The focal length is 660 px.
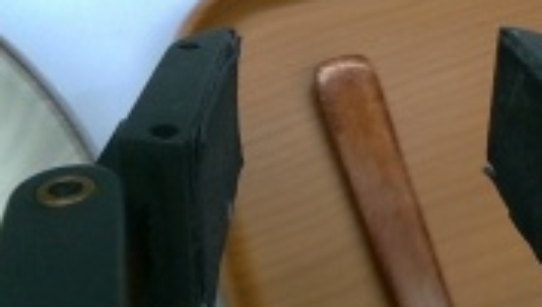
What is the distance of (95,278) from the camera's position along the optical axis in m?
0.064

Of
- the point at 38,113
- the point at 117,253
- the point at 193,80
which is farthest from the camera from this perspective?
the point at 38,113

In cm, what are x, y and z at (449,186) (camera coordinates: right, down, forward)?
(4.5, 0.8, 16.7)

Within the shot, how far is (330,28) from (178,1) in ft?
0.139

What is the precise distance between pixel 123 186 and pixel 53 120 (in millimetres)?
65

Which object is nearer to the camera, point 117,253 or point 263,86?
point 117,253

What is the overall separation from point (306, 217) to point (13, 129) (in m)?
0.068

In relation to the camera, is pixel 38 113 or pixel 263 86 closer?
pixel 38 113

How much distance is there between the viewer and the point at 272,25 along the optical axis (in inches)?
6.95

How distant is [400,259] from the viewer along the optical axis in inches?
6.22

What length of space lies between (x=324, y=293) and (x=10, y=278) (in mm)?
100

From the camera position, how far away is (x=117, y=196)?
74 mm

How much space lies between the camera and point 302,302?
0.506 feet

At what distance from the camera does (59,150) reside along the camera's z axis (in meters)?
0.137

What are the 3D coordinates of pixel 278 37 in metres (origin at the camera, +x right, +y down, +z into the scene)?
(0.002, -0.031, 0.176)

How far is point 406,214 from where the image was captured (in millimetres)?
162

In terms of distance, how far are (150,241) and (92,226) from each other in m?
0.014

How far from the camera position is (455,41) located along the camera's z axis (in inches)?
7.13

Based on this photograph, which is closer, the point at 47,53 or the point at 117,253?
the point at 117,253

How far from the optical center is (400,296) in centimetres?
15.5

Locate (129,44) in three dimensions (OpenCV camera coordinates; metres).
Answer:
(-0.037, -0.029, 0.175)

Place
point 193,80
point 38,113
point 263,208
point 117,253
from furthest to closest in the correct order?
point 263,208 → point 38,113 → point 193,80 → point 117,253
